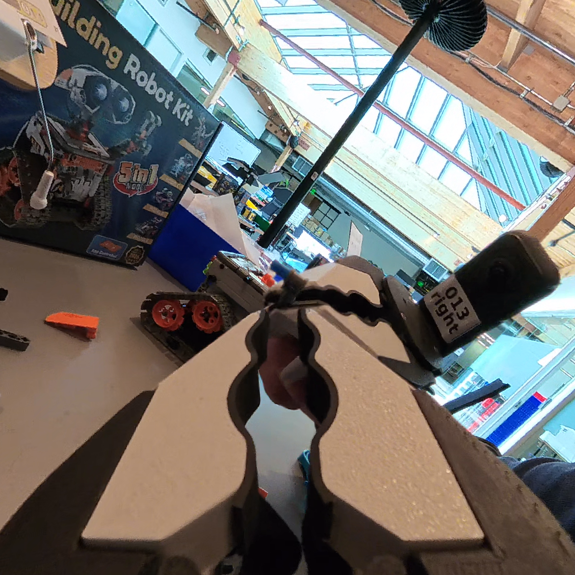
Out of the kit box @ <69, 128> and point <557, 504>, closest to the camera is point <557, 504>.
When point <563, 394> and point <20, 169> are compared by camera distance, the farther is point <563, 394>.
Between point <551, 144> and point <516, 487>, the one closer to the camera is point <516, 487>.
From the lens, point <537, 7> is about 347 cm away.
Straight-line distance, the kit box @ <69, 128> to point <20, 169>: 6 cm.
